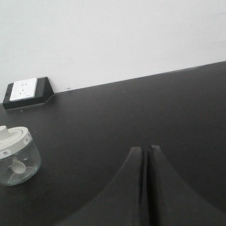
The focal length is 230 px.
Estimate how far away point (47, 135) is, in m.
0.57
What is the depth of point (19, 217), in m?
0.34
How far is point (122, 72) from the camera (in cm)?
85.8
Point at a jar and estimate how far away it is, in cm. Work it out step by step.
Location: (13, 157)
Endpoints: (17, 126), (17, 184)
Size in pixels = 184 - 126 = 58 px
Physical size: about 10.2 cm
Distance = focal length * physical size / size in pixels = 230 * 10.2 / 58 = 40.4 cm
